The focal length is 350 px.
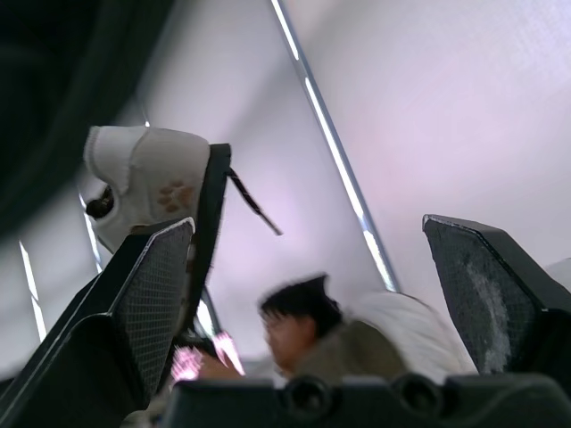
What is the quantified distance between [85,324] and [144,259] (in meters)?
0.02

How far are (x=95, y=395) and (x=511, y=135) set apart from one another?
39.83 inches

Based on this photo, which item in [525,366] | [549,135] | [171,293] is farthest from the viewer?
[549,135]

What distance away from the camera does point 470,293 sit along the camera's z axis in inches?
3.22

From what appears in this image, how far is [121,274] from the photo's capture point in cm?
7.1

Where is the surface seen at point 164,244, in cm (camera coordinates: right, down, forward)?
(-3.1, 0.8, 8.7)

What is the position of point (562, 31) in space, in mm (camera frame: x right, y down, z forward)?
(615, -406, 756)

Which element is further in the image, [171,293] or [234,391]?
[171,293]

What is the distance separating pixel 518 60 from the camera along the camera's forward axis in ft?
2.69

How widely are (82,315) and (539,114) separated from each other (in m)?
1.01

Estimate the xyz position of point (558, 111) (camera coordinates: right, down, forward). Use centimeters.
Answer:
(62.3, -23.6, 77.6)

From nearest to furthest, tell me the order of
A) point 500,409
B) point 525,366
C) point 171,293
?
1. point 500,409
2. point 525,366
3. point 171,293

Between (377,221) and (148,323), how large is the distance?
3.711ft

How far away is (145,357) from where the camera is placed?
0.07 meters

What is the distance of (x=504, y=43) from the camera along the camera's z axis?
0.84 metres

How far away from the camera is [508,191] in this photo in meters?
0.86

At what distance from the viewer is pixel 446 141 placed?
3.153 feet

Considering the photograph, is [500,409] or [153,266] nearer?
[500,409]

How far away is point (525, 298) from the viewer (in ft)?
0.21

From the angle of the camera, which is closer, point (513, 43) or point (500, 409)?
point (500, 409)

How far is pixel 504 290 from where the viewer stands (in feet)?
0.23

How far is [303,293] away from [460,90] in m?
0.69

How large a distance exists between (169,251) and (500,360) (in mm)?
81
